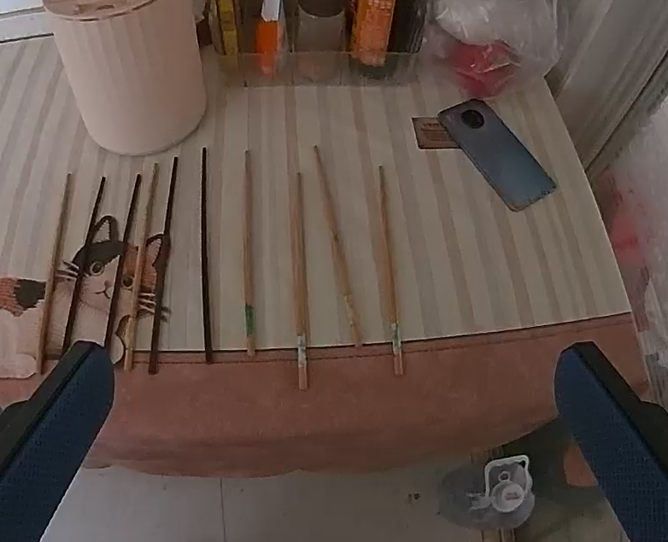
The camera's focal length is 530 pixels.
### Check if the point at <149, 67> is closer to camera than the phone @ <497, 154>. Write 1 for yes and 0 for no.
1

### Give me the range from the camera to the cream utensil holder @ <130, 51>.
0.454 m.

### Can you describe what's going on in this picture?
Several thin sticks that look like chopsticks, some dark and some light wood, are laid out in a loose row on a covered table. A phone, a pale cylindrical container, a clear organizer holding bottles and other items, and a plastic bag sit toward the back and sides. Two dark gripper fingers reach in from the lower corners, and a clear plastic jug stands on the floor below.

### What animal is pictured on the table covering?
A cat with black, orange and white patches is pictured on it.

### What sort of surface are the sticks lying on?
A table with a striped cover

